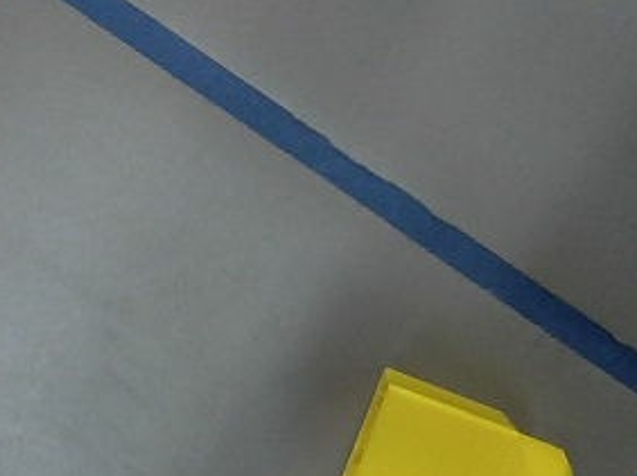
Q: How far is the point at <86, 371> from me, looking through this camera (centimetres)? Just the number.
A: 30.4
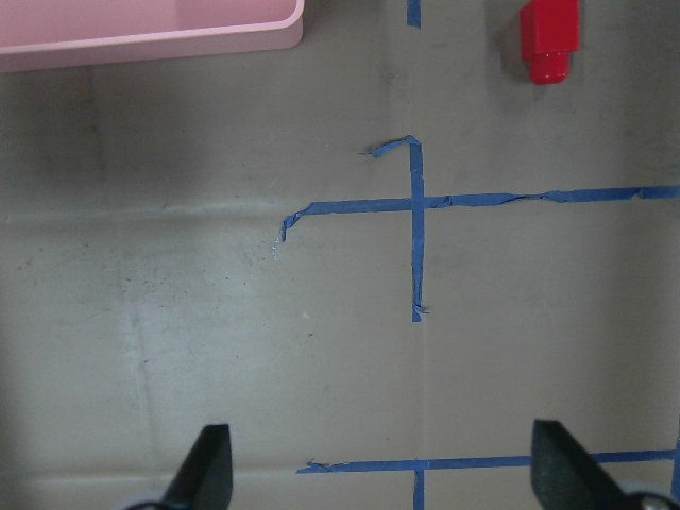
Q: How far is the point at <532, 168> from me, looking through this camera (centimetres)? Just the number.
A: 40.0
